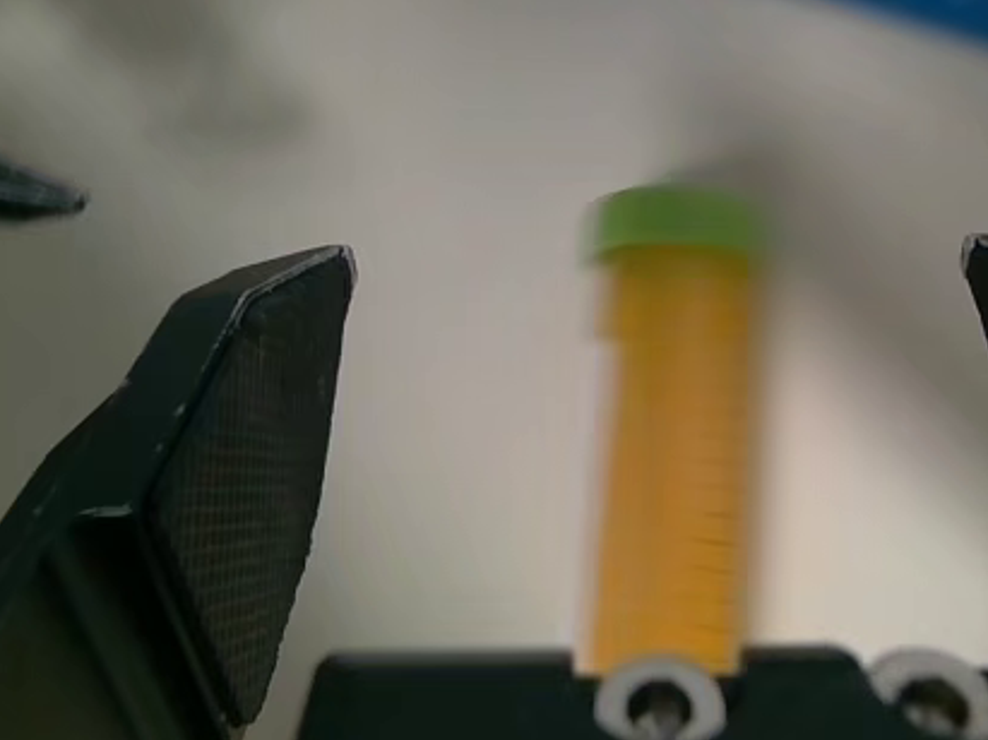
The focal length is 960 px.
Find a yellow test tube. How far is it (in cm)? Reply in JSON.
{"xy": [676, 246], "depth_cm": 17.4}
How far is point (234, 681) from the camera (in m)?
0.07
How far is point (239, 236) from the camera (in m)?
0.23
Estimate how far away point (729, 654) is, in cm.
15.7
